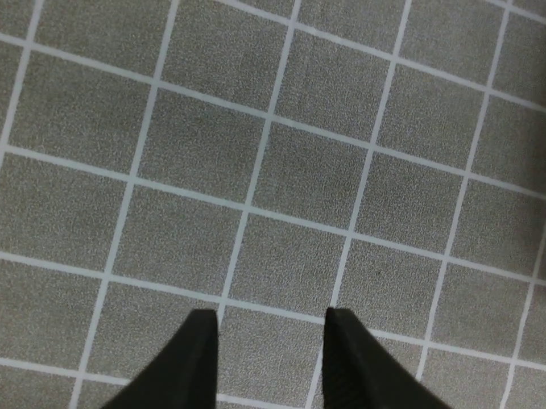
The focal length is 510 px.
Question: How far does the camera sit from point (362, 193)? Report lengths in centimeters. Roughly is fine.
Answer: 23

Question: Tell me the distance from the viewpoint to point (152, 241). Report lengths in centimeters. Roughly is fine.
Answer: 21

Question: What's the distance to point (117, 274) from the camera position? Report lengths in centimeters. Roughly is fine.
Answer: 21

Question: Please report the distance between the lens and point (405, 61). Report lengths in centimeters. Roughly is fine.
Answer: 23

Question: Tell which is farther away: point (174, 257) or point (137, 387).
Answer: point (174, 257)

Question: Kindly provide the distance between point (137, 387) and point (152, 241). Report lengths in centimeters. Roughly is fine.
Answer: 13

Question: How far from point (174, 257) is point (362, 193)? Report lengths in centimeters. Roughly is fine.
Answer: 9

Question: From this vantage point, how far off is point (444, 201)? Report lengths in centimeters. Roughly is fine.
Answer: 24

